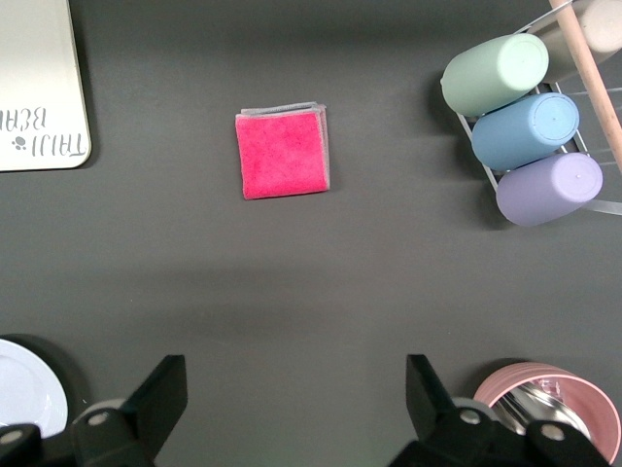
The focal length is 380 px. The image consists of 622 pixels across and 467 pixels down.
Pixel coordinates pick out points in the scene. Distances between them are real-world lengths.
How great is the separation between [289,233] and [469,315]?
0.304m

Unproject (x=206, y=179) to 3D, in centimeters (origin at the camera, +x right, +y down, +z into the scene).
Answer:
(-15.5, -8.0, 54.3)

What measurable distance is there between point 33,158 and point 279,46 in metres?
0.390

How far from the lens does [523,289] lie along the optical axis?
0.566 m

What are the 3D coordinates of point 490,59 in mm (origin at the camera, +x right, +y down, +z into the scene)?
(178, -177, 377)

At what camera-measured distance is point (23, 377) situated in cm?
59.6

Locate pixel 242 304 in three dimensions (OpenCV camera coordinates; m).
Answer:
(-0.110, 0.106, 0.580)

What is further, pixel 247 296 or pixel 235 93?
pixel 247 296

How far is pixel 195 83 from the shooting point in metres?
0.517

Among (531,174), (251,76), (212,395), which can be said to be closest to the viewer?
(531,174)

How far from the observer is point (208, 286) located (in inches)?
22.65

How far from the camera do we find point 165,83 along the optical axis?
1.699 ft

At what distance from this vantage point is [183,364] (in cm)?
16.5

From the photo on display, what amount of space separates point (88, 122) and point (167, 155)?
0.394 feet

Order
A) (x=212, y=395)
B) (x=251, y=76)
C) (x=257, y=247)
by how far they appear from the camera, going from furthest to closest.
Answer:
(x=212, y=395) > (x=257, y=247) > (x=251, y=76)

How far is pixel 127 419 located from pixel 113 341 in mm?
562

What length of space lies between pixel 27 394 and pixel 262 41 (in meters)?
0.659

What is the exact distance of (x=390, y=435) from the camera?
62.0 cm

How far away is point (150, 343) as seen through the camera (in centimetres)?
59.7

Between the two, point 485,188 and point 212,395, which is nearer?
point 485,188

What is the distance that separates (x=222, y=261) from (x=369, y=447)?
15.59 inches

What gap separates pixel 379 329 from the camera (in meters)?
0.583

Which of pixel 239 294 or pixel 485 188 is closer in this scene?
pixel 485 188
